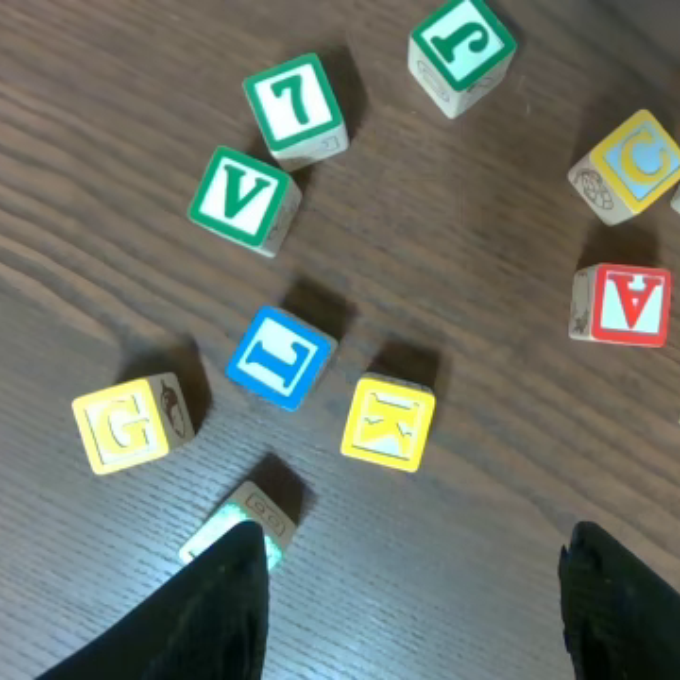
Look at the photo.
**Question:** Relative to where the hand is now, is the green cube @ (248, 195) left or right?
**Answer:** left

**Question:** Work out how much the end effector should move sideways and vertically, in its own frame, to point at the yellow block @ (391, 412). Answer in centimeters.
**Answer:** left: 0.6, down: 5.2

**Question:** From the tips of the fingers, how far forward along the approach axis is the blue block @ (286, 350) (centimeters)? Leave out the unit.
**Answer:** 13.2

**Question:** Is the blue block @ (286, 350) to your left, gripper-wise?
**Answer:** Yes.

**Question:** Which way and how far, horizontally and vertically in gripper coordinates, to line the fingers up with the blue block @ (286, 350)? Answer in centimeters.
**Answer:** left: 4.5, down: 3.1

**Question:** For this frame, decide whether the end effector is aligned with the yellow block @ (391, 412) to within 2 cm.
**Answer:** No.

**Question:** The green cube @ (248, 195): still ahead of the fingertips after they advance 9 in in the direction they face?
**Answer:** No.

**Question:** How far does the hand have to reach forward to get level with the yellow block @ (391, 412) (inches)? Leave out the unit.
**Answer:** 4.8

